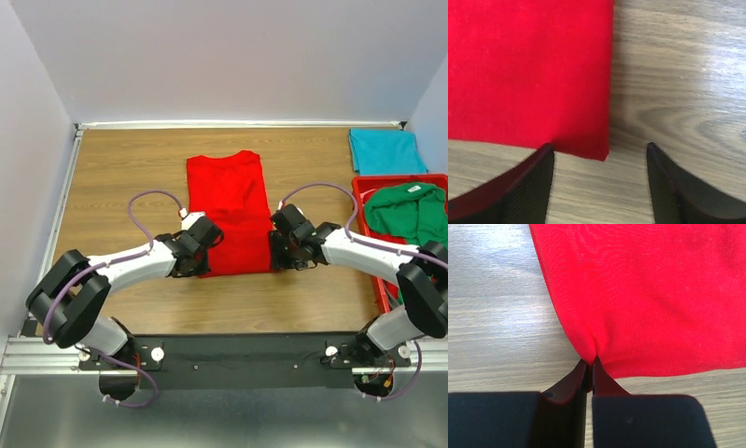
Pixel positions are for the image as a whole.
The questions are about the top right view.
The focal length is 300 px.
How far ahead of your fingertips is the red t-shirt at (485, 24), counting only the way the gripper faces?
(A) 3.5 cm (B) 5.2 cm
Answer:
(A) 3.5 cm
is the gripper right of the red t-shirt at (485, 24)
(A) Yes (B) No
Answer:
(A) Yes
